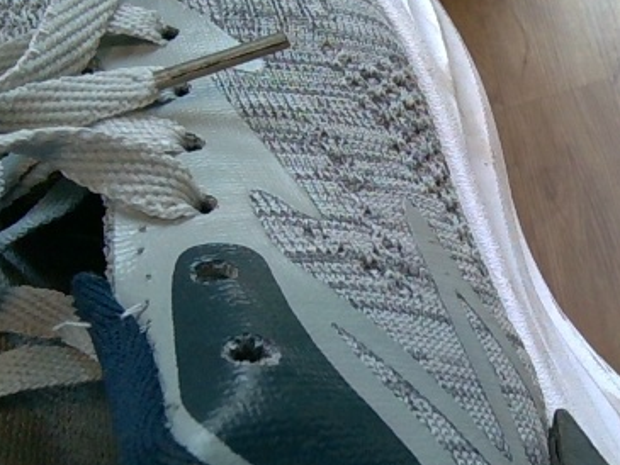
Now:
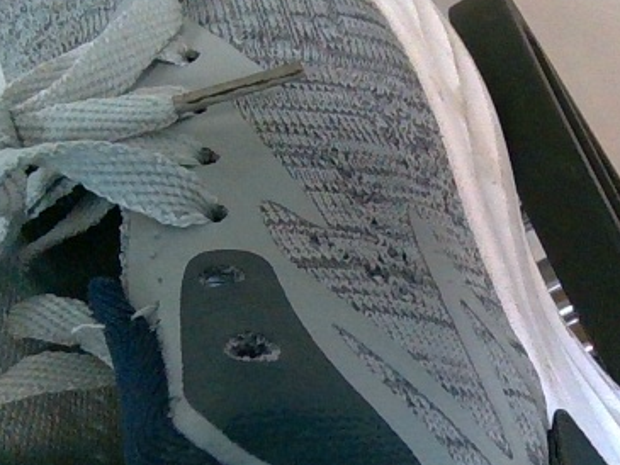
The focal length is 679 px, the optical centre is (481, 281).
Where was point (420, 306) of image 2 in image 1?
moved
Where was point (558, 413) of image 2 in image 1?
on the gripper
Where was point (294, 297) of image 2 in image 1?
moved
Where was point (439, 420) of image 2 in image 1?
moved
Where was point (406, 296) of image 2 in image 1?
moved
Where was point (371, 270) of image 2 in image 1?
moved
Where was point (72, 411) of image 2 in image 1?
moved
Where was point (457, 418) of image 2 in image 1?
moved
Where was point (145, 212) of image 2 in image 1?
moved
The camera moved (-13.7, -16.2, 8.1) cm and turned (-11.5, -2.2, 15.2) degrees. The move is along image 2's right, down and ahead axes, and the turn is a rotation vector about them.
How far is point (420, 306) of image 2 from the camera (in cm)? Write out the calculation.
Match in image 1: it moved, so can't triangulate
Depth by eye ~ 8.8 cm
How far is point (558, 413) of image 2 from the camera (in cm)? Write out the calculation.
Match in image 1: it moves with the camera, so can't triangulate
Depth by eye ~ 9.5 cm
